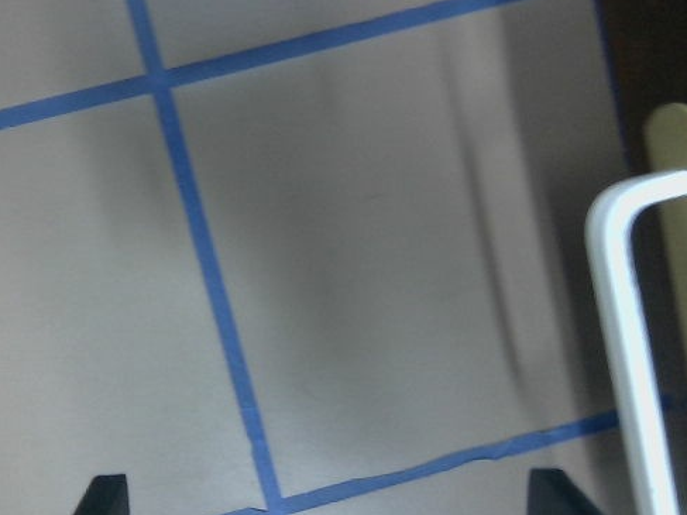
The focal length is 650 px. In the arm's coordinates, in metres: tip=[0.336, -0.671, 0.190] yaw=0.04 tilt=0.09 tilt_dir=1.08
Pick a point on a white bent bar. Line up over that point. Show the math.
White bent bar: pixel (625, 199)
Where the gripper would land: (282, 342)
Offset right in the image ≈ 0.105 m
Offset up in the image ≈ 0.070 m
Image right, in the arm's axes = (cos(yaw), sin(yaw)) = (cos(0.04), sin(0.04)) = (0.999, 0.040)
Image up, in the arm's axes = (-sin(yaw), cos(yaw)) = (-0.040, 0.999)
Move = offset right * image right + offset up * image up = 0.105 * (0.999, 0.040) + 0.070 * (-0.040, 0.999) = (0.102, 0.074) m
New position = tip + move = (0.336, -0.671) + (0.102, 0.074) = (0.438, -0.597) m
Distance to move = sqrt(0.102^2 + 0.074^2) = 0.126 m
Already lined up (within 0.02 m)? 0.126 >= 0.02, so no
